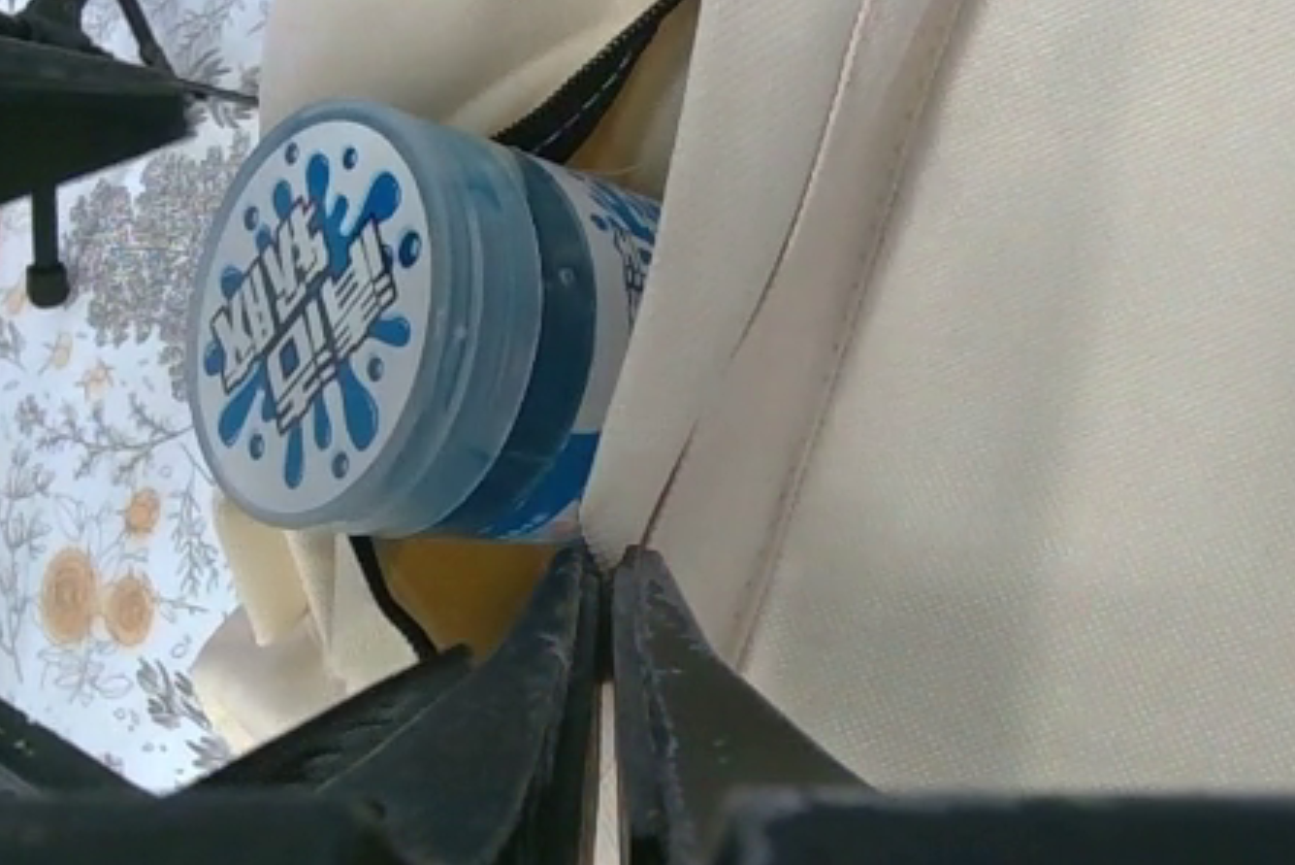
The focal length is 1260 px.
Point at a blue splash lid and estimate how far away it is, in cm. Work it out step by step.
Position in the image: (368, 304)
Endpoints: (351, 532), (381, 108)
Apparent size = √((381 - 351)² + (532 - 108)²) = 425 px
Actual size ≈ 6.1 cm
Depth = focal length · actual size / apparent size = 1260 · 6.1 / 425 = 18.1 cm
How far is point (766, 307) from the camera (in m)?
0.171
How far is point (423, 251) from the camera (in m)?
0.171
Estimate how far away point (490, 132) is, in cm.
22.0
